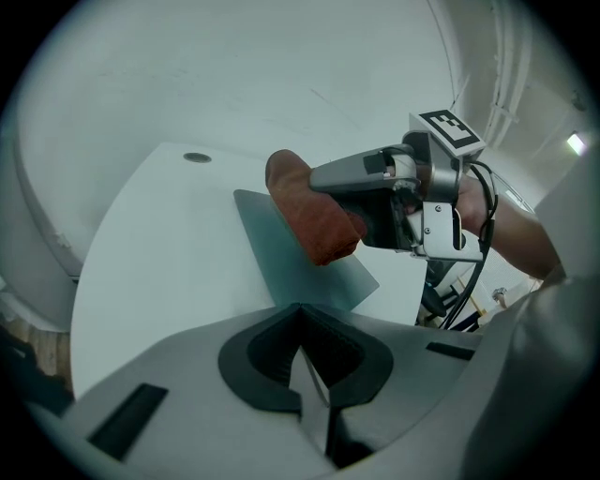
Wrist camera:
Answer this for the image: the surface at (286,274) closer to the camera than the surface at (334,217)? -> no
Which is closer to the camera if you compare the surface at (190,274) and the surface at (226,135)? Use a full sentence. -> The surface at (190,274) and the surface at (226,135) differ in depth, and the closer of them is the surface at (190,274).
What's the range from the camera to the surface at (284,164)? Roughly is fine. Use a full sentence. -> The surface at (284,164) lies at roughly 6 inches from the camera.
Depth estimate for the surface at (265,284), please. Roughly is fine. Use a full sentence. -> Along the camera's viewing axis, the surface at (265,284) is 6 inches out.
